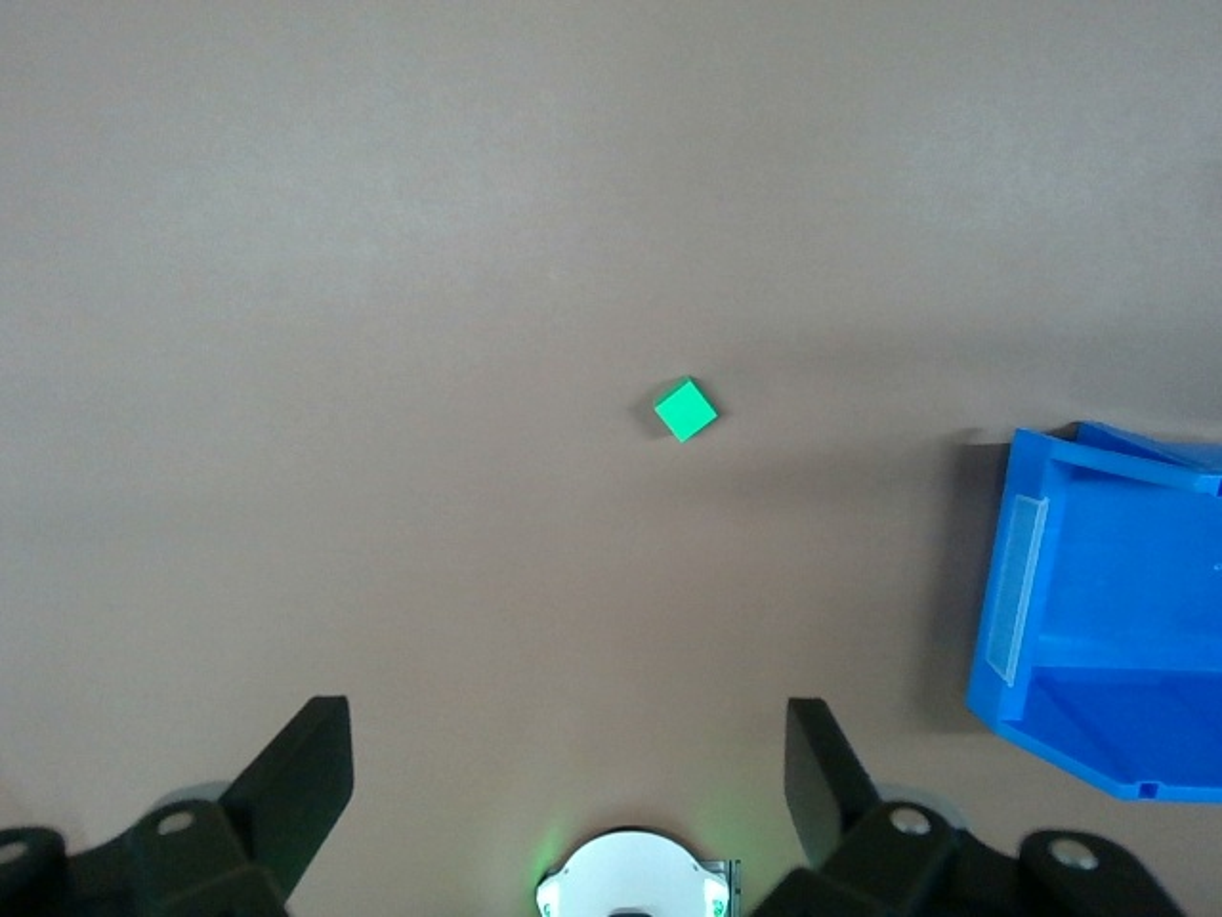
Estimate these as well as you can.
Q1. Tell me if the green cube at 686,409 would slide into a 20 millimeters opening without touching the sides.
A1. No

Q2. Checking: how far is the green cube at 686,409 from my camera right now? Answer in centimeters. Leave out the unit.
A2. 56.5

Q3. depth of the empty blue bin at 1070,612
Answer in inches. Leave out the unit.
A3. 24.8

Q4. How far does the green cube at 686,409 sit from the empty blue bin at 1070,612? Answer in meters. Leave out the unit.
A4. 0.381

